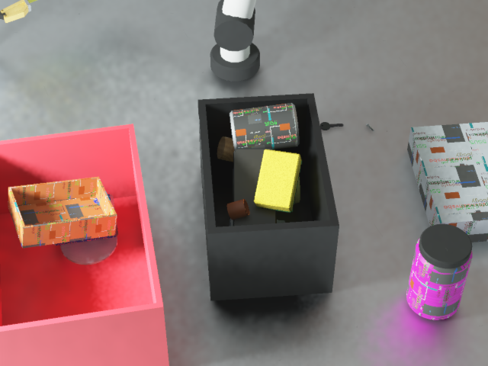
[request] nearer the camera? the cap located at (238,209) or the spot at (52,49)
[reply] the cap located at (238,209)
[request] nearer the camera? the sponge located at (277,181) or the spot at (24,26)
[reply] the sponge located at (277,181)
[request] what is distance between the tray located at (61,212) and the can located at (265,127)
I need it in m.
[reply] approx. 0.36 m
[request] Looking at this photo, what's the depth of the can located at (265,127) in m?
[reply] approx. 1.66 m
